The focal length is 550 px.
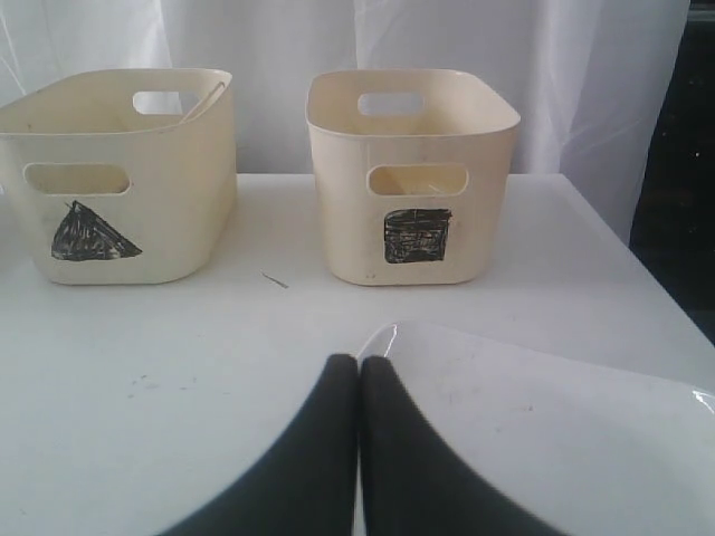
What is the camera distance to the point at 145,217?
1.446 ft

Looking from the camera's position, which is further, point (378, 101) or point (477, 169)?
point (378, 101)

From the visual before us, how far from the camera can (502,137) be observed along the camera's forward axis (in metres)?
0.392

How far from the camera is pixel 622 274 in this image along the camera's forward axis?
19.27 inches

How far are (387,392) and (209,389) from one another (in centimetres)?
30.3

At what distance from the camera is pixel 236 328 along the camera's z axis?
0.427 metres

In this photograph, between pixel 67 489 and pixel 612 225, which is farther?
pixel 612 225

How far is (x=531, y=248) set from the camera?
0.529 metres

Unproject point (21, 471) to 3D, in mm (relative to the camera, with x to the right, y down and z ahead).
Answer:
(-191, 129, 317)

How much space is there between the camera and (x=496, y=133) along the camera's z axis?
0.387 m

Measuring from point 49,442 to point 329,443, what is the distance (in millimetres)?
325

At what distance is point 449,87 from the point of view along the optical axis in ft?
1.935

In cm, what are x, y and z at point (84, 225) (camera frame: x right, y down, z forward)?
(-21.5, -1.7, 44.0)

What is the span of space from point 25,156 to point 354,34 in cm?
41.8

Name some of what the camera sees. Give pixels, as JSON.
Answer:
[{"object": "clear plate", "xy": [536, 429]}]

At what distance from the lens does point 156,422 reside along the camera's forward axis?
34.8cm

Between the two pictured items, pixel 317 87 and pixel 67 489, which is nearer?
pixel 67 489

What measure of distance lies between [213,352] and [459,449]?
187 mm
